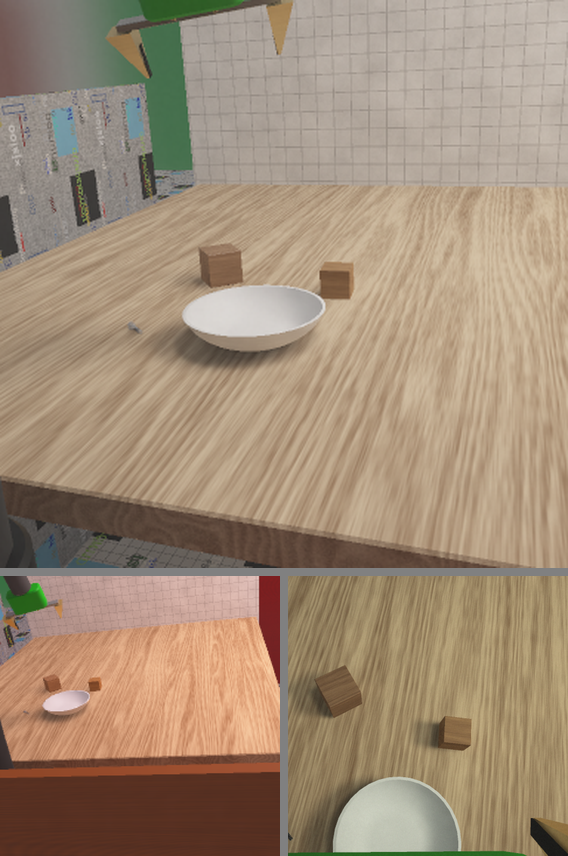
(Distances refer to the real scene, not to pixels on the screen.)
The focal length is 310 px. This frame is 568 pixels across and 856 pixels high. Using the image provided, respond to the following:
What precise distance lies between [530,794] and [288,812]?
27.8 cm

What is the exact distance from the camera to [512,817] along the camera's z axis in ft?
1.193

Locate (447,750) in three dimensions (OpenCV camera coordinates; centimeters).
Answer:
(2.3, 4.1, 37.4)

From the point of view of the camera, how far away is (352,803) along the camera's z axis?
0.311 meters

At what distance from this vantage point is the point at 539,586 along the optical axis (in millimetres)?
480

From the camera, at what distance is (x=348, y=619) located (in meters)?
0.406

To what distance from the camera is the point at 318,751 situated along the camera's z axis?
346 mm

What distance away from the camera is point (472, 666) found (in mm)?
417

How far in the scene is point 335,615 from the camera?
40.5 centimetres

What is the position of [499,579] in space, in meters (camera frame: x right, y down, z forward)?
(0.107, -0.205, 0.472)

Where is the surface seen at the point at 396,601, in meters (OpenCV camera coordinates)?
(-0.045, -0.160, 0.428)

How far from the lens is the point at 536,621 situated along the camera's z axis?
1.505 feet

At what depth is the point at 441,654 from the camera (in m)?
0.414
